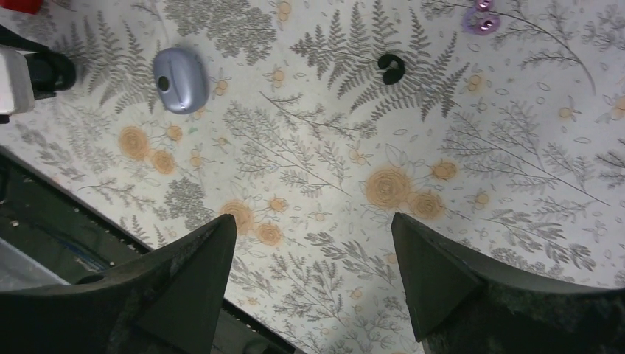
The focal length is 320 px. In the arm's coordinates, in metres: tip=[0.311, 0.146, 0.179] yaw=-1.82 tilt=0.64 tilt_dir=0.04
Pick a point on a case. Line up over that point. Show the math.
Case: pixel (179, 80)
Where the gripper would land: (352, 152)
Gap right in the picture ~ -0.164 m
Gap up in the picture ~ 0.071 m
Picture right, in the arm's axes = (cos(yaw), sin(yaw)) = (cos(-1.82), sin(-1.82)) = (-0.247, -0.969)
Picture up, in the arm's axes = (-sin(yaw), cos(yaw)) = (0.969, -0.247)
Move = gap right * picture right + gap up * picture up = -0.164 * (-0.247, -0.969) + 0.071 * (0.969, -0.247) = (0.109, 0.141) m
New position = tip + move = (0.311, 0.146) + (0.109, 0.141) = (0.420, 0.287) m
Distance to move = sqrt(0.109**2 + 0.141**2) = 0.178 m
Lined up already (within 0.02 m)? 0.178 >= 0.02, so no
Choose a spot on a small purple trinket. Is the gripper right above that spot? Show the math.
Small purple trinket: pixel (483, 18)
Where the gripper would land: (352, 152)
Gap right in the picture ~ 0.105 m
Gap up in the picture ~ 0.114 m
Picture right, in the arm's axes = (cos(yaw), sin(yaw)) = (cos(-1.82), sin(-1.82)) = (-0.247, -0.969)
Picture up, in the arm's axes = (-sin(yaw), cos(yaw)) = (0.969, -0.247)
Move = gap right * picture right + gap up * picture up = 0.105 * (-0.247, -0.969) + 0.114 * (0.969, -0.247) = (0.085, -0.130) m
New position = tip + move = (0.311, 0.146) + (0.085, -0.130) = (0.396, 0.016) m
Distance to move = sqrt(0.085**2 + (-0.130)**2) = 0.155 m
Lined up (within 0.02 m)? 0.155 >= 0.02, so no
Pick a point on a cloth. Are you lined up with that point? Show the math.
Cloth: pixel (311, 217)
Where the gripper would land: (352, 152)
Gap right in the picture ~ -0.043 m
Gap up in the picture ~ -0.073 m
Picture right, in the arm's axes = (cos(yaw), sin(yaw)) = (cos(-1.82), sin(-1.82)) = (-0.247, -0.969)
Picture up, in the arm's axes = (-sin(yaw), cos(yaw)) = (0.969, -0.247)
Move = gap right * picture right + gap up * picture up = -0.043 * (-0.247, -0.969) + (-0.073) * (0.969, -0.247) = (-0.060, 0.060) m
New position = tip + move = (0.311, 0.146) + (-0.060, 0.060) = (0.251, 0.206) m
Distance to move = sqrt((-0.060)**2 + 0.060**2) = 0.085 m
Lined up (within 0.02 m)? 0.085 >= 0.02, so no
